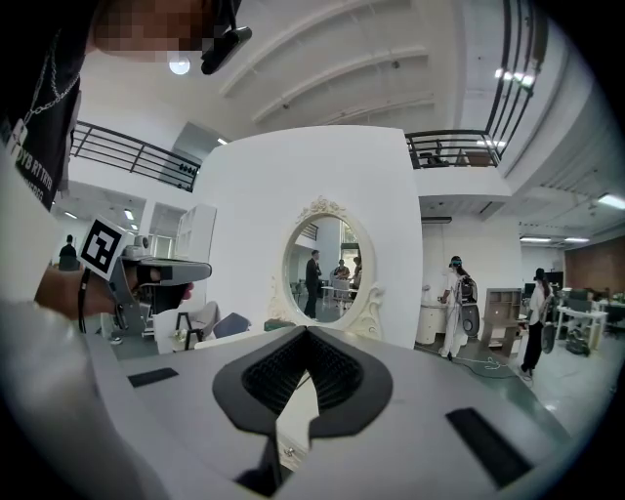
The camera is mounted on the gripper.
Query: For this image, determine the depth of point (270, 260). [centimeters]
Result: 99
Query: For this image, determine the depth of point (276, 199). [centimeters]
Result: 103
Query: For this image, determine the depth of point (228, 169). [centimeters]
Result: 167
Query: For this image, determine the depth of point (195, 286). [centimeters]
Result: 146
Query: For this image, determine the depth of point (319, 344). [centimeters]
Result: 9
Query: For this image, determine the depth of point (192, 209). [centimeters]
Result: 157
